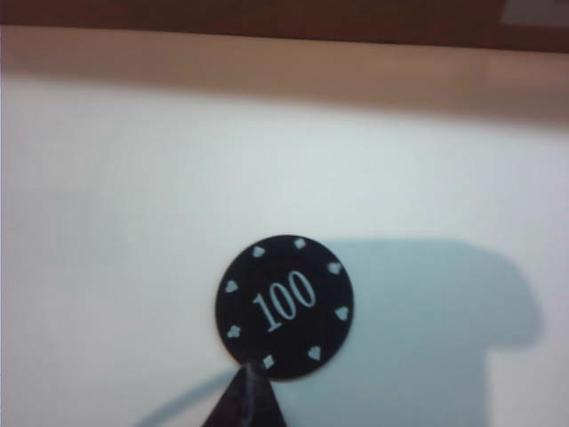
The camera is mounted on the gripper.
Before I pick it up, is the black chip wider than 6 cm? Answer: no
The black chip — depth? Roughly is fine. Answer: about 11 cm
